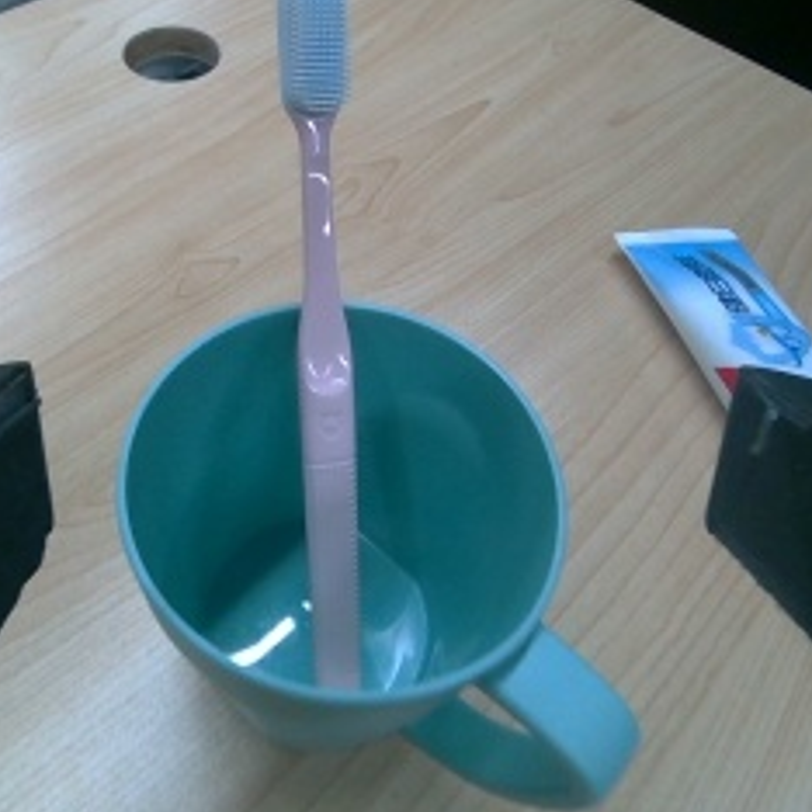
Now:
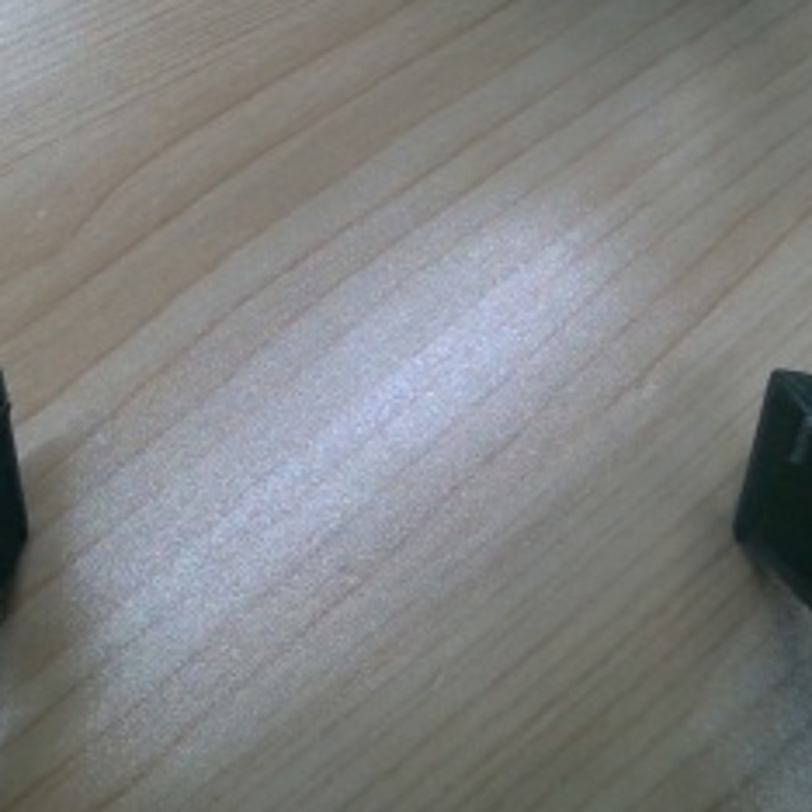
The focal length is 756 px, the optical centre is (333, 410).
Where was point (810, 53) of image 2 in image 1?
out of view
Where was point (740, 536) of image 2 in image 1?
on the gripper
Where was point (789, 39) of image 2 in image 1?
out of view
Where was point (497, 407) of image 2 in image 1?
out of view
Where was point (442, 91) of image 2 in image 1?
out of view
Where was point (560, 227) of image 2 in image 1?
out of view
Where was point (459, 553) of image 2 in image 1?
out of view
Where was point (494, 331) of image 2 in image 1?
out of view
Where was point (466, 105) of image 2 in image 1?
out of view
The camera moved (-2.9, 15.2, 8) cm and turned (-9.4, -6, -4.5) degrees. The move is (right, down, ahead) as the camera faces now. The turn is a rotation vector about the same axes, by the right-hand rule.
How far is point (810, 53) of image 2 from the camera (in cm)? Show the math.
Match in image 1: out of view, so can't triangulate
Depth ≈ 13.4 cm
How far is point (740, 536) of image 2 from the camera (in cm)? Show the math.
Match in image 1: it moves with the camera, so can't triangulate
Depth ≈ 9.7 cm
